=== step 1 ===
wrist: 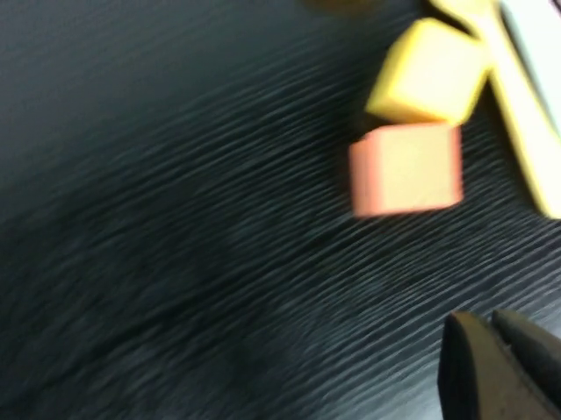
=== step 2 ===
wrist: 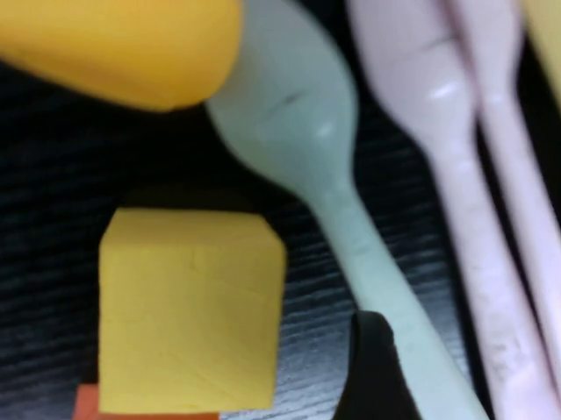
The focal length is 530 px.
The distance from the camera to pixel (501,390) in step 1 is 8.0 cm.
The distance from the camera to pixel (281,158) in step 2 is 13.6 cm.
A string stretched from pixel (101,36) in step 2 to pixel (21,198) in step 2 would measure 5.8 cm.
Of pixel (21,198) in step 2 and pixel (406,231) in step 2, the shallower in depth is pixel (21,198) in step 2.
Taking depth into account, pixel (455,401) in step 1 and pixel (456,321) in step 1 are 1.5 cm apart.
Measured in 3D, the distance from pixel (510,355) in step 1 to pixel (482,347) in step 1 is 0.5 cm.
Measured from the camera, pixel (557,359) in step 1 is 8.9 cm away.
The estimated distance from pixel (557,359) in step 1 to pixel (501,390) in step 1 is 1.6 cm.
